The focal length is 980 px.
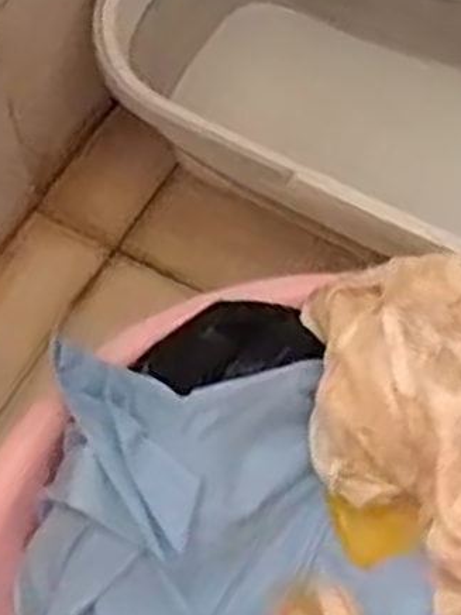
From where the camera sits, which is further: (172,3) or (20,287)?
(172,3)

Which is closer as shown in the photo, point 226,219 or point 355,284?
point 355,284

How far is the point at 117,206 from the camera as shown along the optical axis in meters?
0.80

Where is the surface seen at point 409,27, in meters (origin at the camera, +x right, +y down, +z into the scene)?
(0.146, -0.227, 0.809)

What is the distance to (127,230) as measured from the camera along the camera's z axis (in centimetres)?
79.8

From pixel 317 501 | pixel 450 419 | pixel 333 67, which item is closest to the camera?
pixel 450 419

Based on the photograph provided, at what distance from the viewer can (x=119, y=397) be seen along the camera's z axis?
1.716 feet

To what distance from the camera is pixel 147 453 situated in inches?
19.80

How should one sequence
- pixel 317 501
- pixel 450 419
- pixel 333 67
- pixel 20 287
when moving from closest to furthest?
pixel 450 419, pixel 317 501, pixel 20 287, pixel 333 67

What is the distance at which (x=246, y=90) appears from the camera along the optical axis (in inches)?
34.48

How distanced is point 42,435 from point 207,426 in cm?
14.4

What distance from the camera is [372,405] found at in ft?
1.64

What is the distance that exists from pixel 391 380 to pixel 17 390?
0.34 meters

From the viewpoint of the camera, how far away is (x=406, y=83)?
840mm

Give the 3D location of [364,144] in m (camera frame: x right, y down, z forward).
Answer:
(0.119, -0.144, 0.877)

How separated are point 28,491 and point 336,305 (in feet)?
0.69

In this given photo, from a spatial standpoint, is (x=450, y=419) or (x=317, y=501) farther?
(x=317, y=501)

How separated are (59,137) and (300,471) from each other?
36.2 centimetres

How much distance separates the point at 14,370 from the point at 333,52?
1.231 feet

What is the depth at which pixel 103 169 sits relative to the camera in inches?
31.12

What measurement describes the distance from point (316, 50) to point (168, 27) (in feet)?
0.42

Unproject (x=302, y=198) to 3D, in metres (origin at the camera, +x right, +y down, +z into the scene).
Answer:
(0.048, -0.072, 0.658)

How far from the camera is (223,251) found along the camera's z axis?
2.664ft
